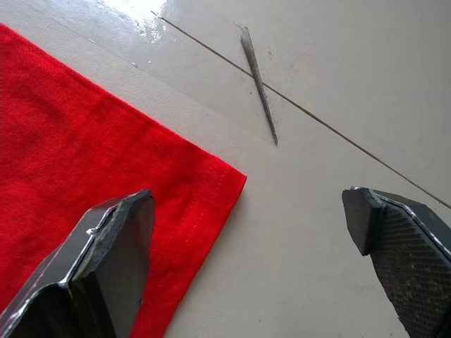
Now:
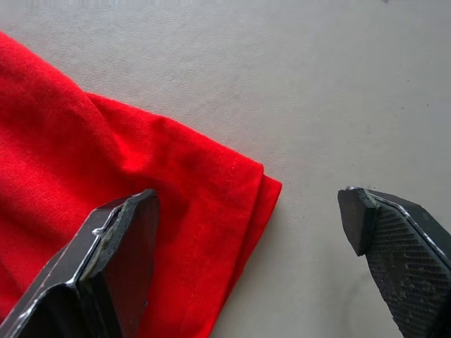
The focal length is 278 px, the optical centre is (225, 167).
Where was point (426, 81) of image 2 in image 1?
[313, 211]
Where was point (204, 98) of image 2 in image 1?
hidden
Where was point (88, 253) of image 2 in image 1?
on the gripper
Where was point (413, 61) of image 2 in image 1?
[302, 193]
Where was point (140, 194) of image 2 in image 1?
on the gripper
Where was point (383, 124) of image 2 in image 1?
[278, 253]
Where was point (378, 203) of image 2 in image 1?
on the gripper
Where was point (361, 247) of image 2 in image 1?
on the gripper
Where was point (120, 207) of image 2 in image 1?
on the gripper
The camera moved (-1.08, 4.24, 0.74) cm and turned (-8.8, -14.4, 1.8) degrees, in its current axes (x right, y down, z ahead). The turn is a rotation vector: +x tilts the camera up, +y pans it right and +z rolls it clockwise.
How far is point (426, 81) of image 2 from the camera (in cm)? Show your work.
In image 1: (313, 211)
Lens distortion: small
With the camera's turn undone = (313, 211) rotated by (8.8, 14.4, -1.8) degrees = (398, 166)
Parallax in y = 166 - 81 = 85 px
Pixels from centre = 166 - 167 = -1 px
Depth = (focal length × move down - pixels from centre × move ahead) / parallax = (278 × 4.24 - (-1) × 0.74) / 85 = (1178.72 - (-0.74)) / 85 = 1179.46 / 85 = 13.9 cm
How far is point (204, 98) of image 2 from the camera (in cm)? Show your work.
In image 1: hidden, so can't triangulate
Estimated depth ≈ 12.4 cm
